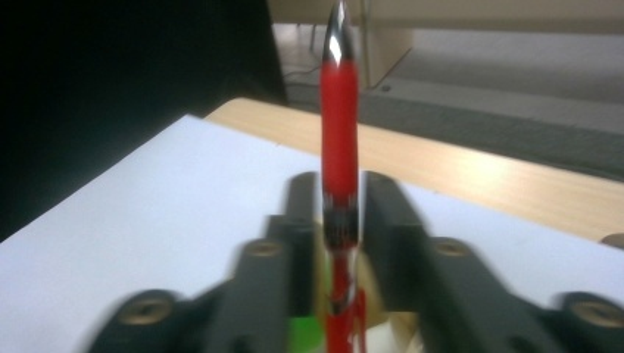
How far into the scene is the red pen at column 339, row 140, counting from the camera in inches? about 3.2 inches
From where the camera stands, is point column 121, row 218 or point column 117, row 180 closer? point column 121, row 218
What distance is point column 479, row 108 from the camera at in inches? about 60.9 inches
Where along the depth axis is point column 106, row 81, counting from the camera in inches? about 26.4 inches
How far away from the viewer does point column 493, row 181 sit in inches? about 12.7 inches
Report the depth value at point column 533, row 240. Give it in inches. about 9.8 inches
